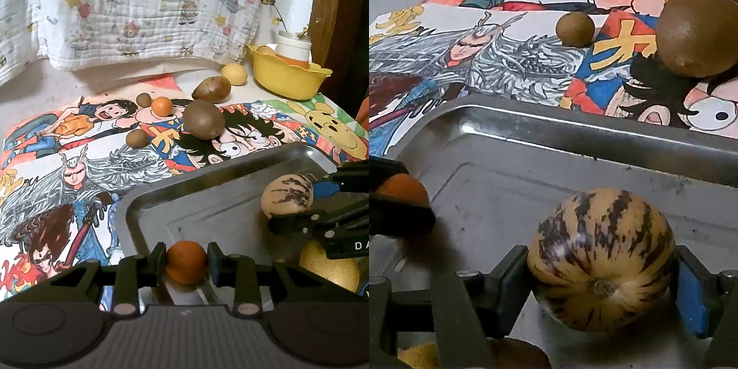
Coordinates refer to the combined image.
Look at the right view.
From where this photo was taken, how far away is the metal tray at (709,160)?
It's 0.203 metres away.
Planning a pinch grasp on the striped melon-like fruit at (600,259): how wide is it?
About 0.048 metres, judging by the image.
